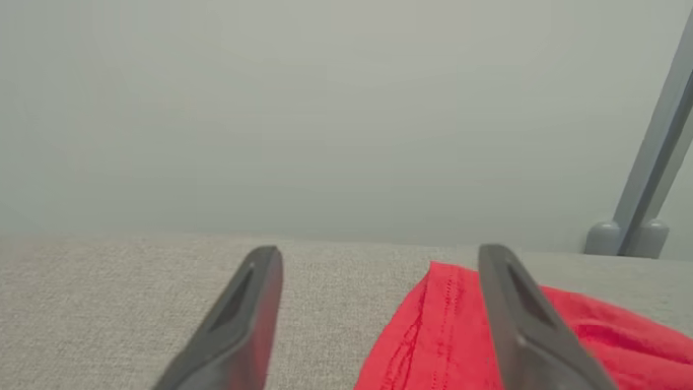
Relative to the camera, the pale wall at <250, 41> sits at a depth of 53.4 cm.
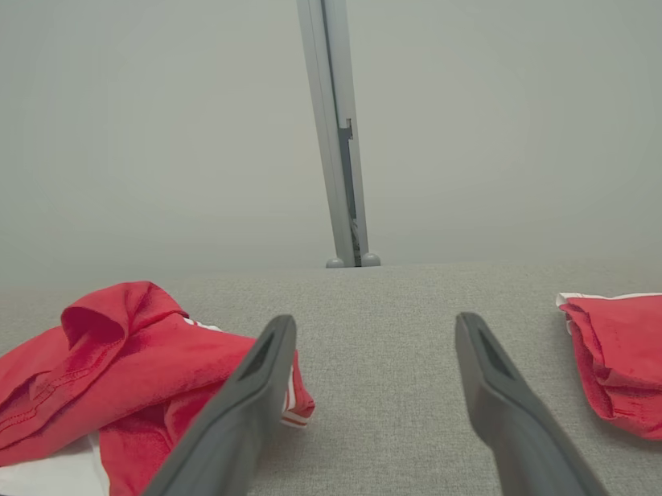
Relative to the camera, the garment at <96, 371> sits at a depth of 27.2 cm.
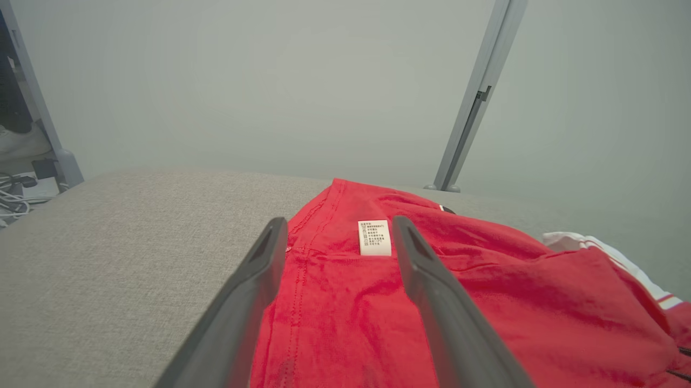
Relative to the camera, the grey post at <475, 102> sits at a depth of 62.6 cm.
